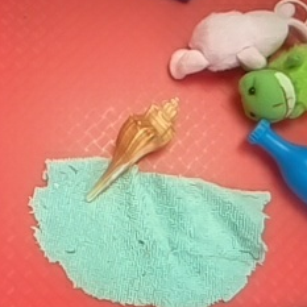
The pale teal cloth near (157, 233) has a width of 8.9 centimeters.
The seashell near (140, 139) sits 27.6 centimeters from the camera.
In the real world, the longest dimension of the pale teal cloth near (157, 233) is about 15.8 centimeters.
